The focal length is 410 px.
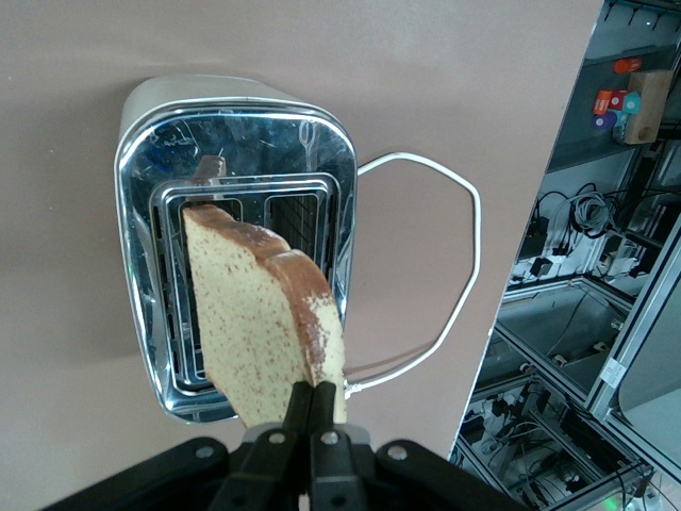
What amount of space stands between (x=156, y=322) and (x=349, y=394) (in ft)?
1.348

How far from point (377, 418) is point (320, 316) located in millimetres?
628

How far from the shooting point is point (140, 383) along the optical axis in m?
0.496

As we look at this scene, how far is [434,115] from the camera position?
19.61 inches

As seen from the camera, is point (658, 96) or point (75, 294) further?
point (658, 96)

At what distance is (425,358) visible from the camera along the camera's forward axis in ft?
2.301

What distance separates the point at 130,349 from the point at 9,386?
0.388 ft

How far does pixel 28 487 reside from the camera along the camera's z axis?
49.3cm

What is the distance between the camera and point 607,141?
1.596m

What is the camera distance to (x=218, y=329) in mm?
228

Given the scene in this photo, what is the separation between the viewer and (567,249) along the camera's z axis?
1.844m

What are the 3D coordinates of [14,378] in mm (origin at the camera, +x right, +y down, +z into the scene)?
(-344, 127, 427)

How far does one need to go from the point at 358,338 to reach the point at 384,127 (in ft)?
0.997

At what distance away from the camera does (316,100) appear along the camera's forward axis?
0.431m

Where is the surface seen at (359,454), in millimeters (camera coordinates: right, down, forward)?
(4, 56, 116)

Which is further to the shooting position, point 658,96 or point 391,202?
point 658,96

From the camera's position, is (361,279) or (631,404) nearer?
(361,279)

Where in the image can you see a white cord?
(476,248)
